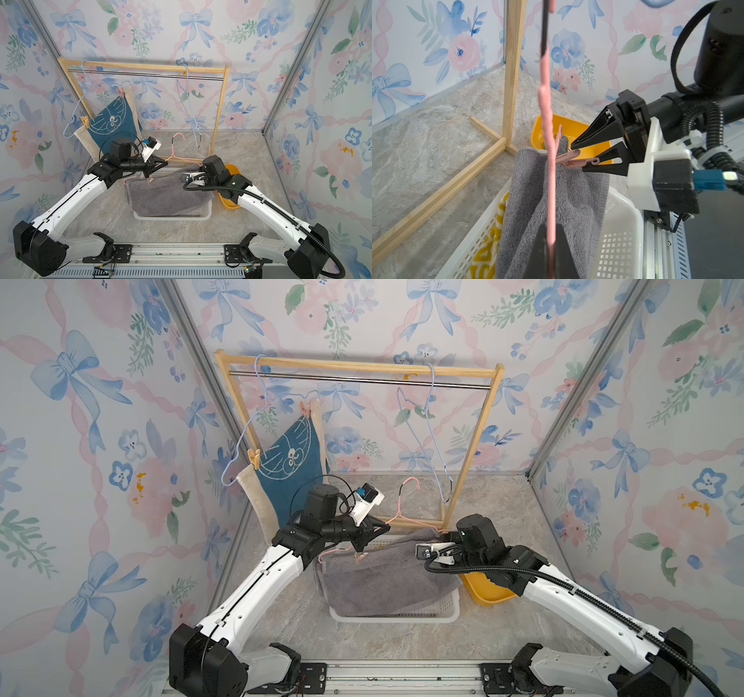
Which is farther from the spot the photo was taken from, the spot at column 494, row 123 or the pink clothespin @ column 568, row 159? The spot at column 494, row 123
Checking: how far is the yellow-and-white striped towel @ column 486, row 254 from the grey towel @ column 528, row 193? A rough figure will do. 105 millimetres
Which of these two is further from the camera: the spot at column 527, row 199, the spot at column 565, row 259? The spot at column 527, row 199
If I'm looking through this camera, how far away is the grey towel @ column 528, row 193? A rough figure will do. 247 millimetres
What's the depth of the spot at column 606, row 99 in this frame? A rough figure will do. 733 millimetres
What depth would a depth sensor at the camera report for the yellow-and-white striped towel @ column 486, row 254? A rough figure will do. 230 millimetres
